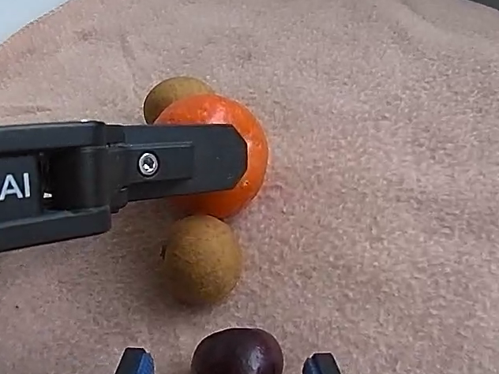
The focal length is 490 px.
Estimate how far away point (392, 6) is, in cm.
22.3
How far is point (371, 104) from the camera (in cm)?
18.5
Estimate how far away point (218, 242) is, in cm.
13.9
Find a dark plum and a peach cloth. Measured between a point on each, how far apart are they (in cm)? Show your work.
Dark plum: at (239, 364), depth ≈ 11.9 cm
Peach cloth: at (480, 215), depth ≈ 14.5 cm
Difference across the image ≈ 9.0 cm
Depth difference = 14.5 - 11.9 = 2.6 cm
Distance = sqrt(difference across the image^2 + depth difference^2) = sqrt(9.0^2 + 2.6^2) = 9.4 cm
